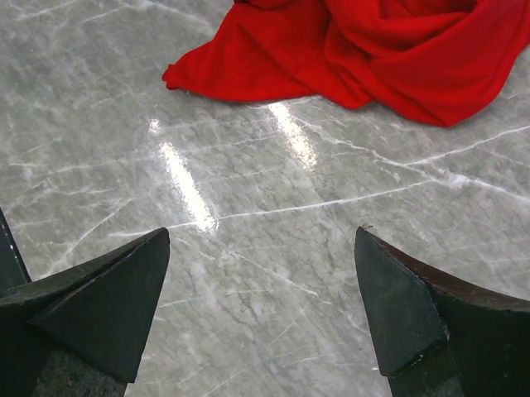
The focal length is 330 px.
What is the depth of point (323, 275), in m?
0.31
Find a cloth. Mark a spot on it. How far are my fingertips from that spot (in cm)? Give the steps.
Where the fingertips would meet: at (259, 237), depth ≈ 14.9 cm
Cloth: at (435, 59), depth ≈ 25.0 cm
Forward = object depth - fingertip depth = 25.0 - 14.9 = 10.1 cm
Right of the fingertips ≈ 13.2 cm
Down from the fingertips ≈ -12.5 cm
Total distance = sqrt(forward^2 + right^2 + down^2) = sqrt(10.1^2 + 13.2^2 + (-12.5)^2) = 20.8 cm
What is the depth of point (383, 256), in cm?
11.0
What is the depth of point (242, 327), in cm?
31.5
